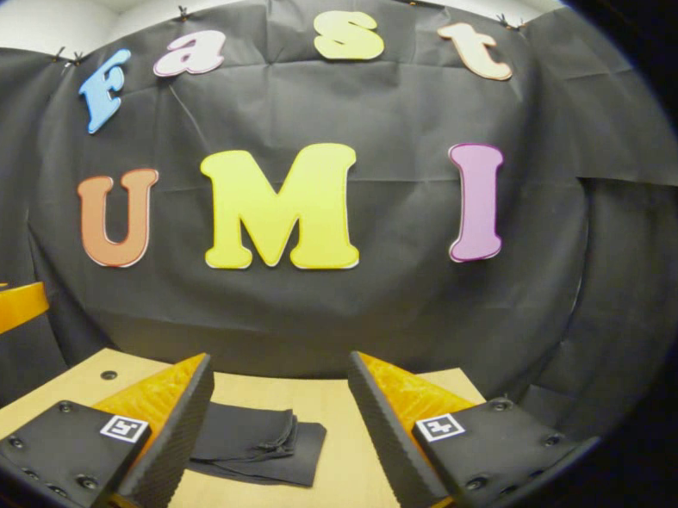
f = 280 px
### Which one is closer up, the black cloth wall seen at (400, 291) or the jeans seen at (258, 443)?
jeans

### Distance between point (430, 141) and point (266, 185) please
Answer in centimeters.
37.6

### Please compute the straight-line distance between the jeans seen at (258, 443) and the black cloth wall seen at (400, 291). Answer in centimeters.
44.0

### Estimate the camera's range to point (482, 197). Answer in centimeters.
55.0

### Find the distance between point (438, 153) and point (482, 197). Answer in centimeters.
14.5

